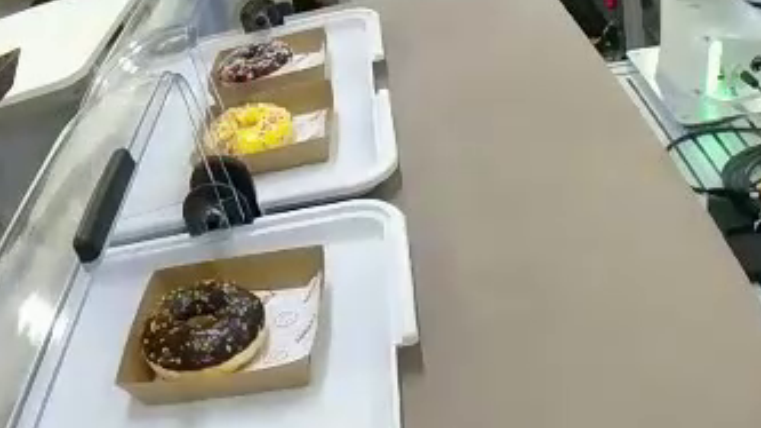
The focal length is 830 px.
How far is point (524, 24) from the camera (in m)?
0.96
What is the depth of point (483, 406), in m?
0.51
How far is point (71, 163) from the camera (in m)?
0.49
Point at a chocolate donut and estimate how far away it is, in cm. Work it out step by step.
Position in the image: (202, 326)
Edge pixels: (141, 332), (264, 317)
Apparent size = sqrt((264 - 141)**2 + (332 - 317)**2) = 124 px
True size ~ 9.1 cm
Depth = focal length * true size / apparent size = 830 * 9.1 / 124 = 60.9 cm
